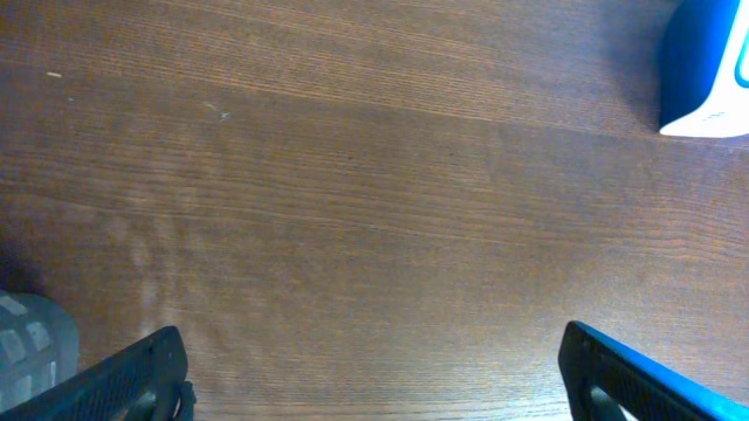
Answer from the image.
Fingers up or down in cam image for the white barcode scanner located at (703, 53): up
sensor-to-white barcode scanner located at (703, 53) distance: 11.8 inches
required lateral move for the white barcode scanner located at (703, 53): right
